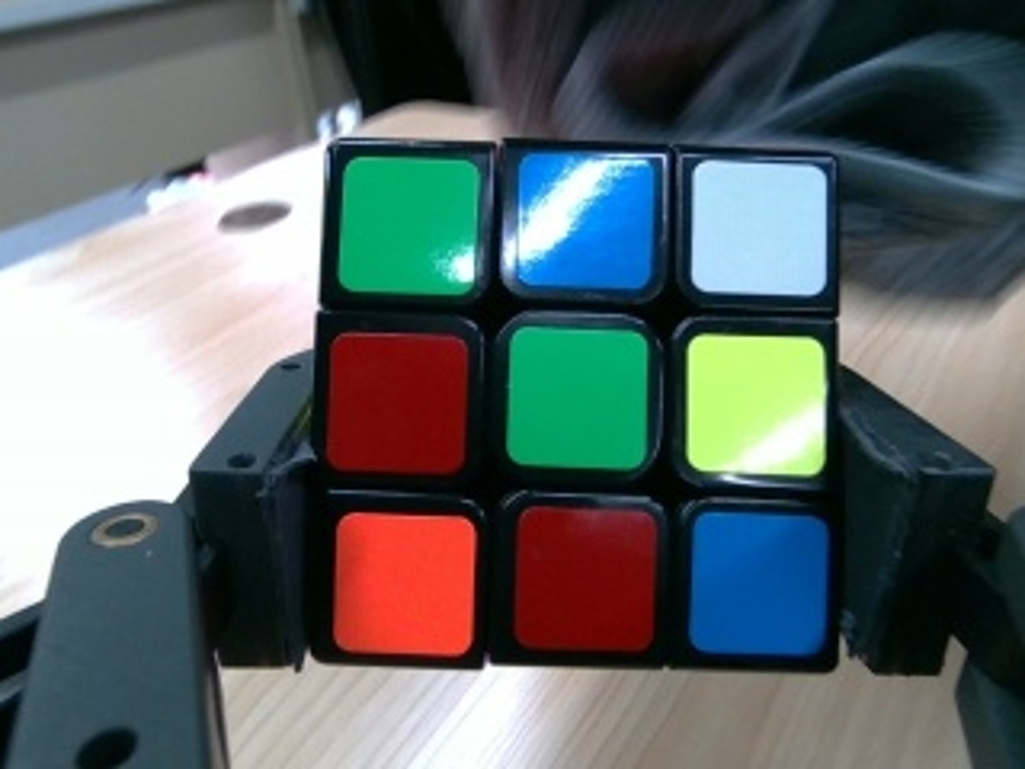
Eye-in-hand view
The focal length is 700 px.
From where the picture was taken, the colour cube is about 0.078 metres away.
The width of the colour cube is 0.059 metres.
